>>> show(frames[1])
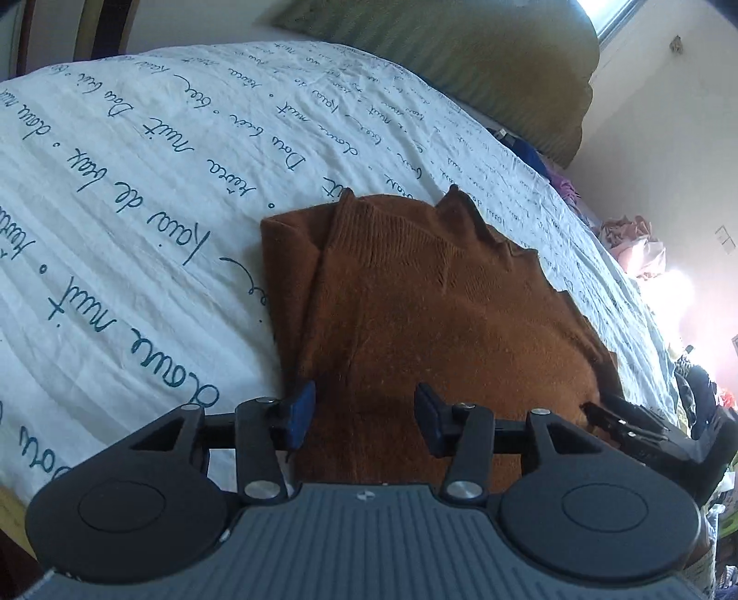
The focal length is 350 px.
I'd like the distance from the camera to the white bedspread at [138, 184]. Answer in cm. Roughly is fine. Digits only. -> 17
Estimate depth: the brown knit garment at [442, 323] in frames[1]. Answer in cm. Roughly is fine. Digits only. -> 22
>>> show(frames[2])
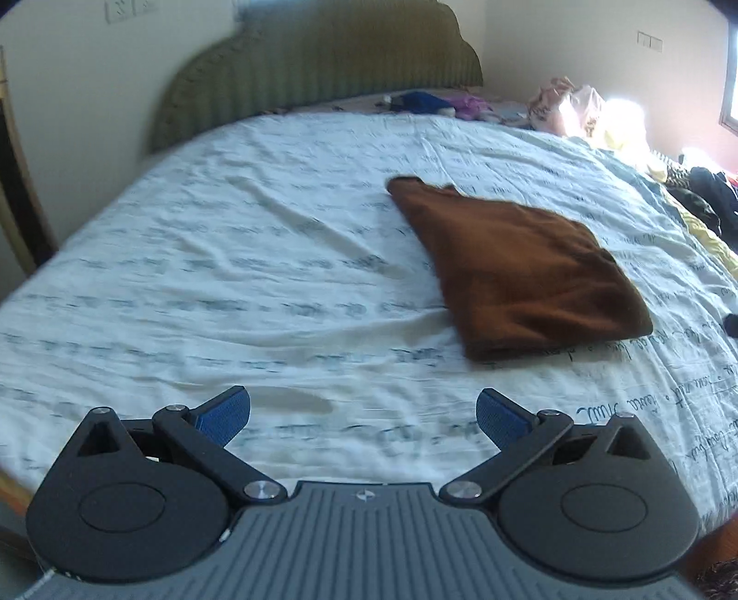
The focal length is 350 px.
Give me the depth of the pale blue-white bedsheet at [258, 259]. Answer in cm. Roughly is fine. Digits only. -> 36
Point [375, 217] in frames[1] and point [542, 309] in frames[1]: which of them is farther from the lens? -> point [542, 309] in frames[1]
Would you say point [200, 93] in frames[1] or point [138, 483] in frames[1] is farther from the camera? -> point [200, 93] in frames[1]
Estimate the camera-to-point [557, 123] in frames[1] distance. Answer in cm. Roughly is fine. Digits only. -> 156
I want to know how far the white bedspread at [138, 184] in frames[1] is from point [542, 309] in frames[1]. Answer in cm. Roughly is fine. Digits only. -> 39
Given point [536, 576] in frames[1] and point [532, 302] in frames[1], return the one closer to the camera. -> point [536, 576] in frames[1]
